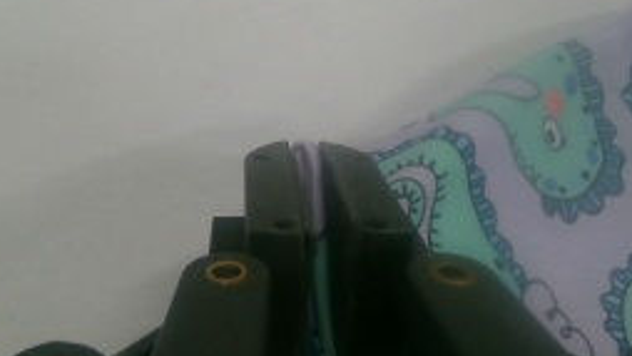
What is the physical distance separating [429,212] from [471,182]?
1.7 cm

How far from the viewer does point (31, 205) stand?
0.112 m

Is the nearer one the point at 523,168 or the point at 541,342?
the point at 541,342

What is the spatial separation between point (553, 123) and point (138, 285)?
4.44 inches

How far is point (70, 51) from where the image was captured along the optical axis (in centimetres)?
13.2

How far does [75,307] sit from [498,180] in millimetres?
98

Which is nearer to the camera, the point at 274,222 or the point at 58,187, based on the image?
the point at 274,222

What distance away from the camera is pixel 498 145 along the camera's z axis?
0.442 ft

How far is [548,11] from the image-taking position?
221mm

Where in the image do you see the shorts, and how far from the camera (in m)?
(618, 192), 0.153 m

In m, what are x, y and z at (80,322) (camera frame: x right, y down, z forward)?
(-0.048, 0.030, 0.106)

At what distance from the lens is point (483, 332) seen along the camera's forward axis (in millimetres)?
65

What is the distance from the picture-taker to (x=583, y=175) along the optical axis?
0.149 m

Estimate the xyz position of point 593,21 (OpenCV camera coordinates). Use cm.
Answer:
(10.9, -6.2, 22.9)

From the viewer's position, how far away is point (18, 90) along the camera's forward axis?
0.122 meters

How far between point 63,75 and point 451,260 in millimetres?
103

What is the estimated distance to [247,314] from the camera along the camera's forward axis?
2.53 inches

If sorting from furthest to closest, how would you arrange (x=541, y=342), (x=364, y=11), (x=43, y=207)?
(x=364, y=11) → (x=43, y=207) → (x=541, y=342)
